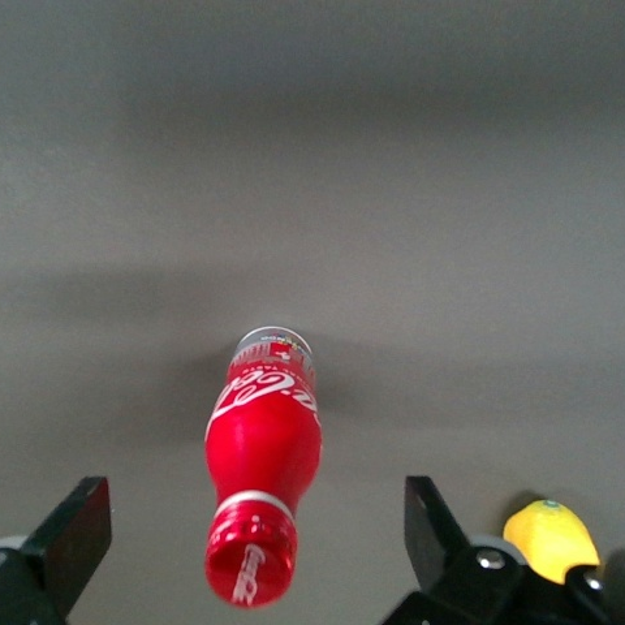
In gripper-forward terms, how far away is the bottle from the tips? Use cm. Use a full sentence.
The bottle lies ahead of the gripper tips, along the gripper axis, by 2.7 centimetres.

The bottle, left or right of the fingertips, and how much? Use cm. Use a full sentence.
The left/right displacement of the bottle relative to the tool tip is 0.2 centimetres to the right.

